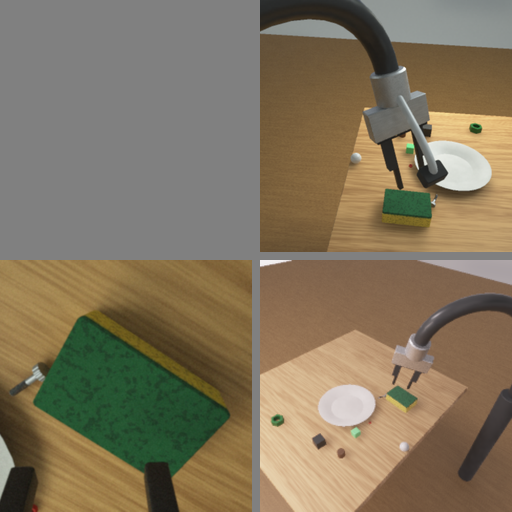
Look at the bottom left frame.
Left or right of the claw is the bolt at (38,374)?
left
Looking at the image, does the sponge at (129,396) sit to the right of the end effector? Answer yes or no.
Yes.
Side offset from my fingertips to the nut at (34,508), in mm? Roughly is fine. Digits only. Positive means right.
-65
